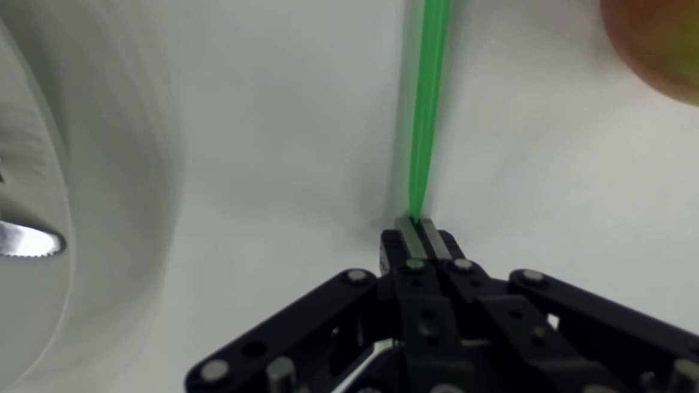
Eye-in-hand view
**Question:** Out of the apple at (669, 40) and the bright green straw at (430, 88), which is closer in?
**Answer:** The apple.

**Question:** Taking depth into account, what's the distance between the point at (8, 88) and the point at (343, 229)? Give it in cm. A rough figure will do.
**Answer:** Straight line: 13 cm.

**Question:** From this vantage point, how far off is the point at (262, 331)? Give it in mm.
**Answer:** 94 mm or so.

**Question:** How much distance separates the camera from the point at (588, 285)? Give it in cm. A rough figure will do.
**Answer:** 18 cm or so.

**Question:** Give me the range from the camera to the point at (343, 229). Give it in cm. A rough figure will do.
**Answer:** Estimated at 17 cm.

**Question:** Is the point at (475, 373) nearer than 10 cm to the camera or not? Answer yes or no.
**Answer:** yes

